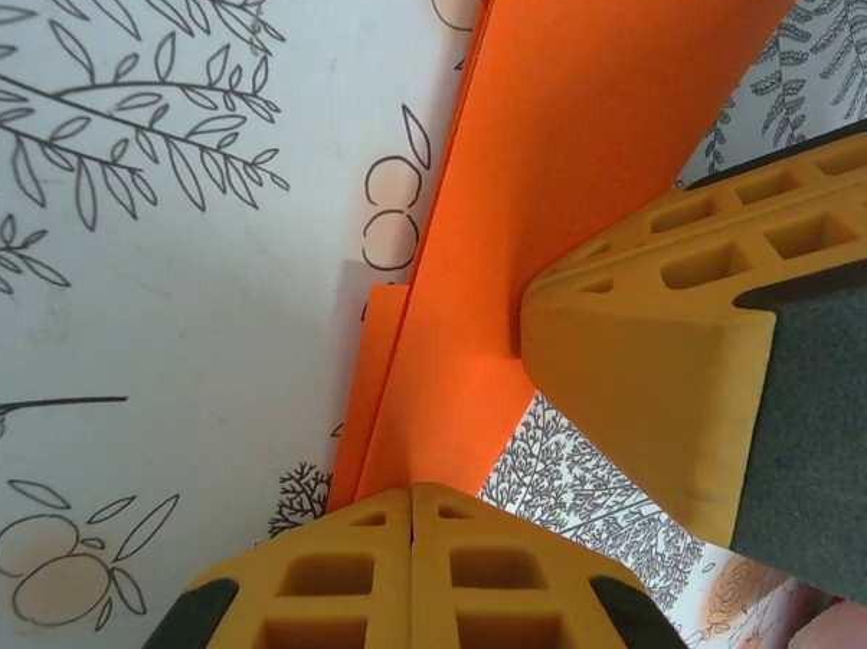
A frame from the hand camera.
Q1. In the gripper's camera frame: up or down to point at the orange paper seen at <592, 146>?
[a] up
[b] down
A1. a

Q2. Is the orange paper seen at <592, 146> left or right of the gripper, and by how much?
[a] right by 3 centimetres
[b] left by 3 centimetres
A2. a

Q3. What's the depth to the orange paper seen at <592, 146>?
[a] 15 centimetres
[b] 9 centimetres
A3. b

